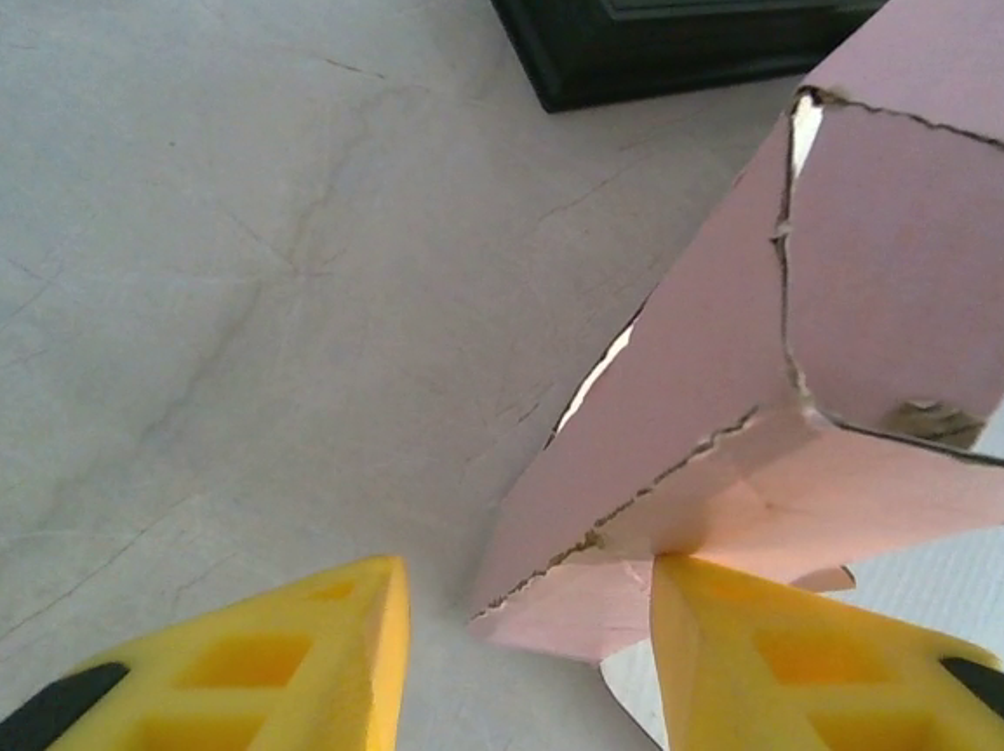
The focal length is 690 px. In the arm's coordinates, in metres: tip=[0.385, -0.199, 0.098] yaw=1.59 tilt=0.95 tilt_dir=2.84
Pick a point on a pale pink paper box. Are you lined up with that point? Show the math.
Pale pink paper box: pixel (884, 265)
Spot straight below the gripper: (398, 614)
Gap right in the picture ≈ 0.016 m
Gap up in the picture ≈ 0.028 m
Picture right, in the arm's axes = (cos(yaw), sin(yaw)) = (cos(1.59), sin(1.59)) = (-0.019, 1.000)
Picture up, in the arm's axes = (-sin(yaw), cos(yaw)) = (-1.000, -0.019)
Move = gap right × picture right + gap up × picture up = 0.016 × (-0.019, 1.000) + 0.028 × (-1.000, -0.019) = (-0.028, 0.015) m
Target = tip + move = (0.385, -0.199) + (-0.028, 0.015) = (0.357, -0.184) m
Length of the move = √((-0.028)² + 0.015²) = 0.032 m
Lined up (within 0.02 m)? 0.032 ≥ 0.02, so no
